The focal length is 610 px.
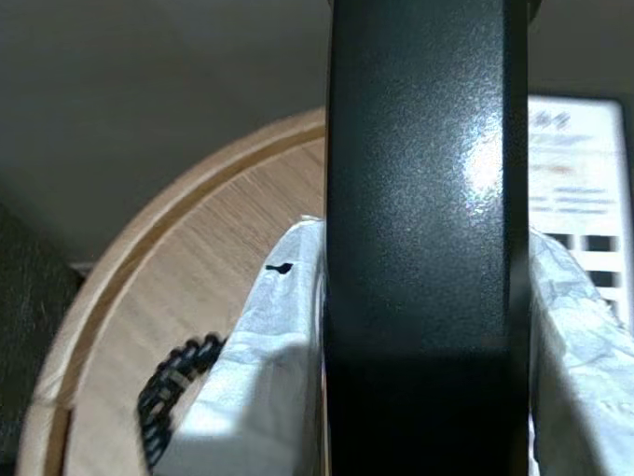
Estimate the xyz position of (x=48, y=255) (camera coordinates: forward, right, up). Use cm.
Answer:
(75.9, -32.4, -2.2)

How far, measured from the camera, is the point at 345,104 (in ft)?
0.334

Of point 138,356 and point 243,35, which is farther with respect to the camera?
point 243,35

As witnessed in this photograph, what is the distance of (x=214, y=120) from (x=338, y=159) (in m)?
0.488

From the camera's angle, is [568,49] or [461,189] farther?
[568,49]

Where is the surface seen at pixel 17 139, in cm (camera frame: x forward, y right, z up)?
(56.9, -26.8, 8.7)

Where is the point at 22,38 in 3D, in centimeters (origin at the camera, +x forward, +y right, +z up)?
(46.0, -21.1, 14.3)

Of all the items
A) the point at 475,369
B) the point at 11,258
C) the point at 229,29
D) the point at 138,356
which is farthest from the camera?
the point at 11,258

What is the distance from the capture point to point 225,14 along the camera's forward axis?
1.488ft

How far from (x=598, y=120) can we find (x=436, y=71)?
235 mm

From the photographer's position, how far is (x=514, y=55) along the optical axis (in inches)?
3.86

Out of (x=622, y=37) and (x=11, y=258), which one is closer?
(x=622, y=37)

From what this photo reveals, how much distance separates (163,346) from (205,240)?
2.46 inches

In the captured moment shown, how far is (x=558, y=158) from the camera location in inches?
11.59

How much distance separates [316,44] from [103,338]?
11.38 inches

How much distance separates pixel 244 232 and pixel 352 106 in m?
0.248

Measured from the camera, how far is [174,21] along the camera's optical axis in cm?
45.6

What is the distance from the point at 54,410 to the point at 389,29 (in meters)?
0.268

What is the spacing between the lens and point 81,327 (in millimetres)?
313

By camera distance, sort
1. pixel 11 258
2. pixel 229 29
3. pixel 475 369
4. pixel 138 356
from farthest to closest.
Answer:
pixel 11 258 > pixel 229 29 > pixel 138 356 > pixel 475 369

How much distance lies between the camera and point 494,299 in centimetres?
9.0

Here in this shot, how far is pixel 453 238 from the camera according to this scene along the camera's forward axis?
94 mm

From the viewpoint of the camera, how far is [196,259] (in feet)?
1.105
